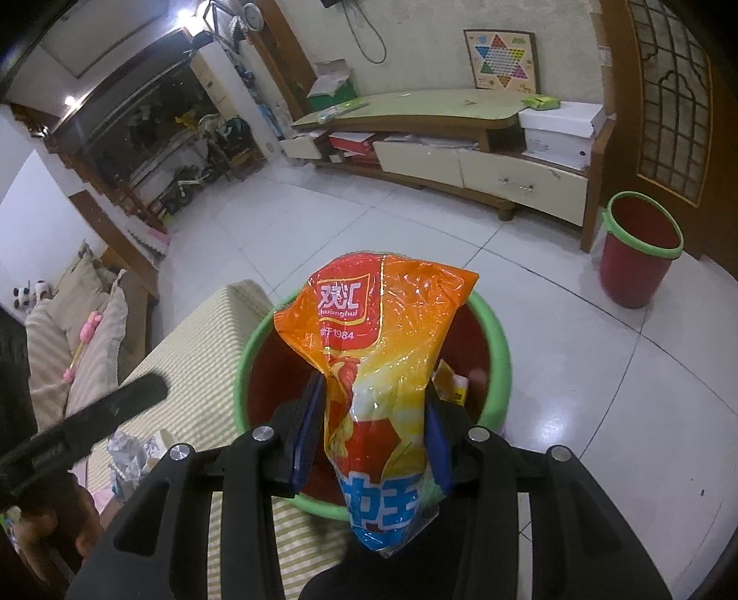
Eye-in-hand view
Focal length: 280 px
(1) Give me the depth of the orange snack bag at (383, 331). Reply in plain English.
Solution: The estimated depth of the orange snack bag at (383, 331) from the camera is 0.1 metres.
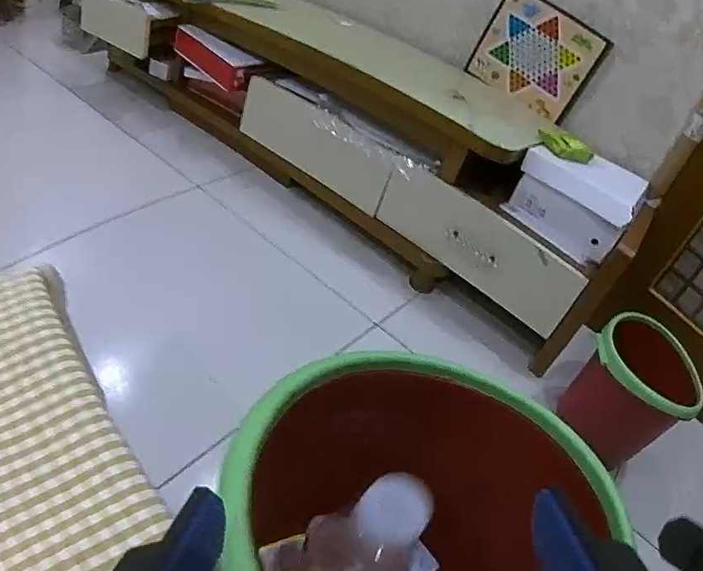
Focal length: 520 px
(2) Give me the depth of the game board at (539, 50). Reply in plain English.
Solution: The estimated depth of the game board at (539, 50) from the camera is 1.1 metres.
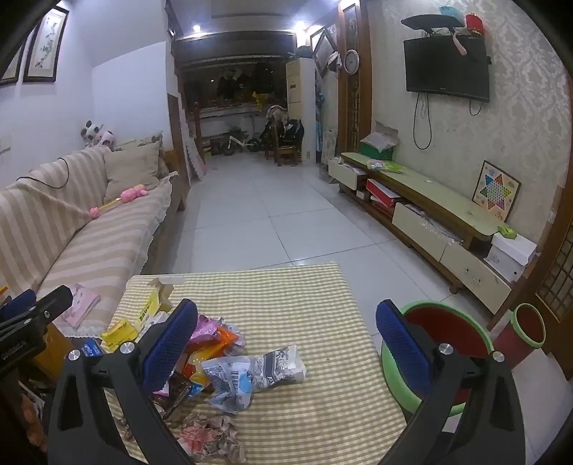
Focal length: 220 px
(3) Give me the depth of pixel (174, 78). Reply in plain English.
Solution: The estimated depth of pixel (174, 78) from the camera is 1.6 metres.
